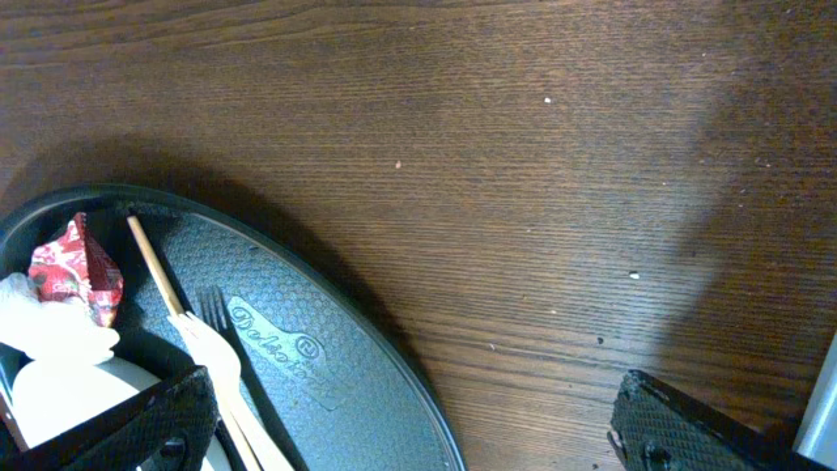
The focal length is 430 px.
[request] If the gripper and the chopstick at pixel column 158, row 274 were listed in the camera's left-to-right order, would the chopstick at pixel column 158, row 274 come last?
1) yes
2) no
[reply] 2)
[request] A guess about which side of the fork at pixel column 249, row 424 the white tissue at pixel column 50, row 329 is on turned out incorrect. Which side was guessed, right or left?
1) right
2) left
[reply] 1)
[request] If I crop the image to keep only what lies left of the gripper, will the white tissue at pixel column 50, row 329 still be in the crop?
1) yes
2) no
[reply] 1)
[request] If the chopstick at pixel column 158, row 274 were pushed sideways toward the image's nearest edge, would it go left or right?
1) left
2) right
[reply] 1)
